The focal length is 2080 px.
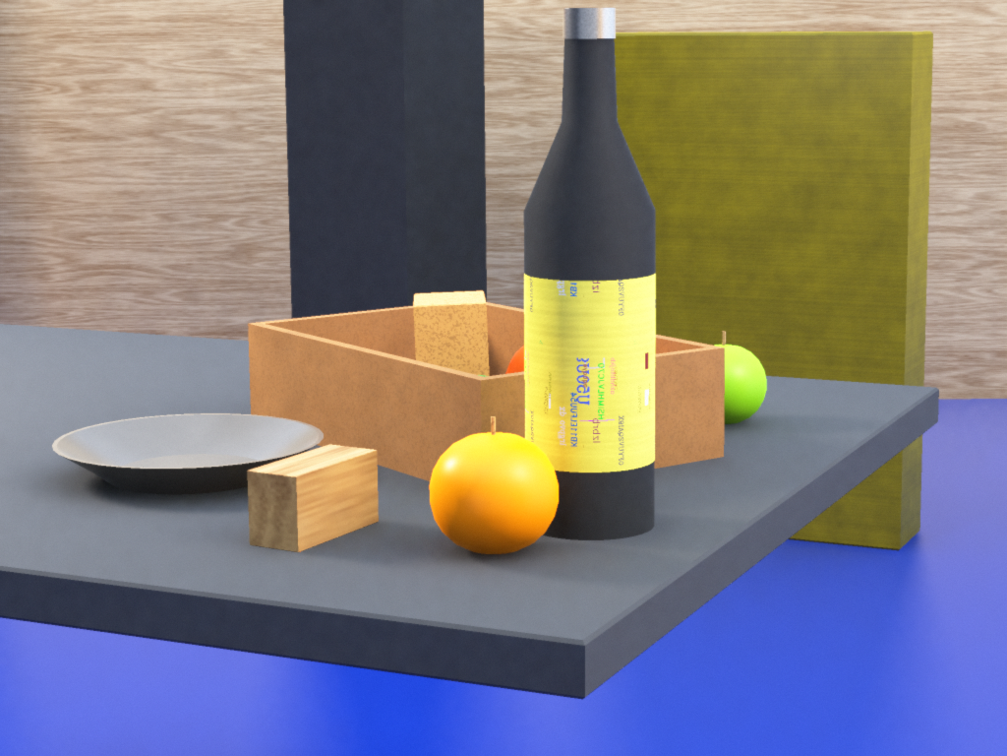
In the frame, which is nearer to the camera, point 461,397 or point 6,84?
point 461,397

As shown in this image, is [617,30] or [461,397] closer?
[461,397]

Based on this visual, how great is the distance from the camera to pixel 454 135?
12.605 feet

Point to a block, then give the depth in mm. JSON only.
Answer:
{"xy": [313, 497], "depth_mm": 1184}

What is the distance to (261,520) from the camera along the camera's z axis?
1186 millimetres

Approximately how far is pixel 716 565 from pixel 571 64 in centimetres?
29.5

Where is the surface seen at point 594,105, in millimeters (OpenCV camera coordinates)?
(51, -153, 1176)

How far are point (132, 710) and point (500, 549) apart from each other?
5.844ft

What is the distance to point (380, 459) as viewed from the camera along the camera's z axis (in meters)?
1.398

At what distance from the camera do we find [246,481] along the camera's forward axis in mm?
1329

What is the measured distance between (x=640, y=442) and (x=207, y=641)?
275 mm

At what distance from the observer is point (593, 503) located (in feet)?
3.916

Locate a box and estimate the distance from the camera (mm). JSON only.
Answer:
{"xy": [452, 331], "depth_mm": 1417}

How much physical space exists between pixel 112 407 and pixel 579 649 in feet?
2.300

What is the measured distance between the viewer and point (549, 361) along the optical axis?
3.897 feet

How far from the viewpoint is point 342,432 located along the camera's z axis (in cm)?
143.4

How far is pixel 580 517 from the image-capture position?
1.196 m

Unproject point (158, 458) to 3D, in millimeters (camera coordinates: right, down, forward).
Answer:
(-233, 54, 1408)

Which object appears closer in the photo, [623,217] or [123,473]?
[623,217]
